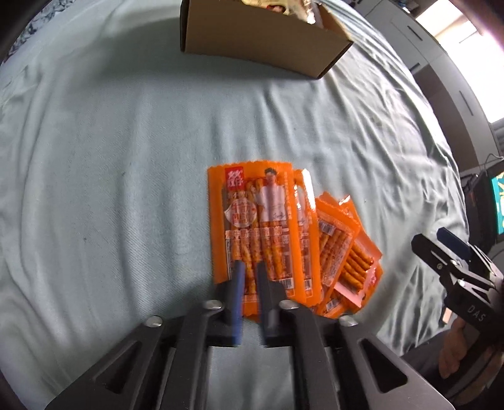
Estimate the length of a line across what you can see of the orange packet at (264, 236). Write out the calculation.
True span ≈ 6.1 cm
Endpoints: (211, 242), (298, 233)
Apparent span = sqrt((298 - 211)^2 + (242 - 233)^2) = 87 px
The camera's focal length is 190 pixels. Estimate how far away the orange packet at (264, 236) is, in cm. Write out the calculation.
Depth = focal length * true span / apparent span = 190 * 6.1 / 87 = 13.3 cm
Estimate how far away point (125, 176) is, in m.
0.123
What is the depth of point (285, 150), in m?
0.166
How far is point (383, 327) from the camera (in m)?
0.181
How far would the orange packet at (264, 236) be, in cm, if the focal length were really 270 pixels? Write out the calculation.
Depth = focal length * true span / apparent span = 270 * 6.1 / 87 = 18.9 cm
